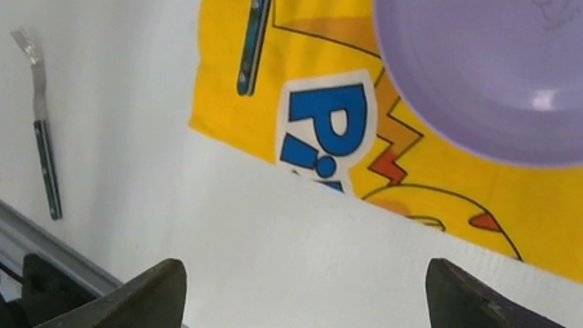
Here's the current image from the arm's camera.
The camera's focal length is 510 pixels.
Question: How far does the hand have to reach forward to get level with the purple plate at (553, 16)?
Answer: 0.176 m more.

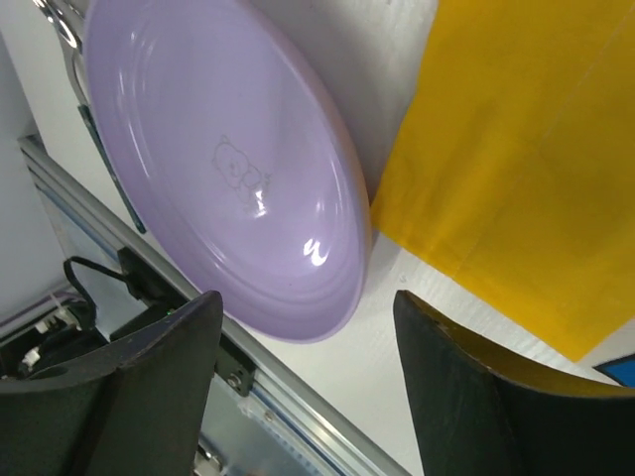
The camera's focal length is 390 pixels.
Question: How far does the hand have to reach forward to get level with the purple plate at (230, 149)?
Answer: 0.093 m more.

